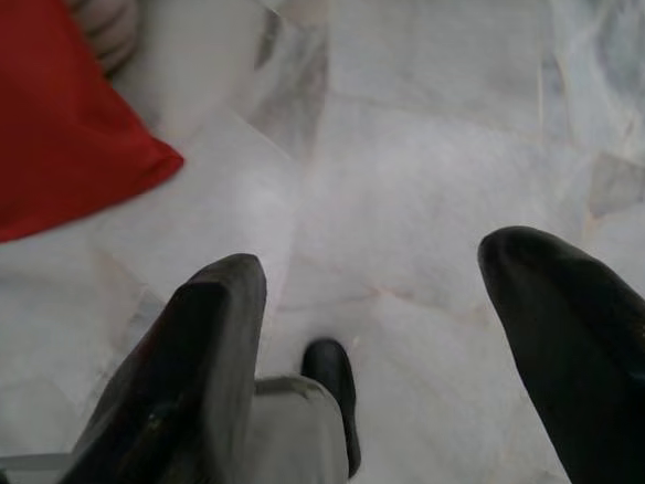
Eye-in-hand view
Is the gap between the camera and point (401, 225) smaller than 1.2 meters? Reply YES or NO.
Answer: YES
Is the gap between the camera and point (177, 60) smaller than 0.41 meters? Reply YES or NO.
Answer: NO
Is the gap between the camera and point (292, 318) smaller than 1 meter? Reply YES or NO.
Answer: YES
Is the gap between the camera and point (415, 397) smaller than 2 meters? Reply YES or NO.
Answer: YES
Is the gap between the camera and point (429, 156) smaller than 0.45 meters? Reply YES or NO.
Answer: NO
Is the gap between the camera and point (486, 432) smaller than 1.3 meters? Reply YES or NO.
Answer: YES
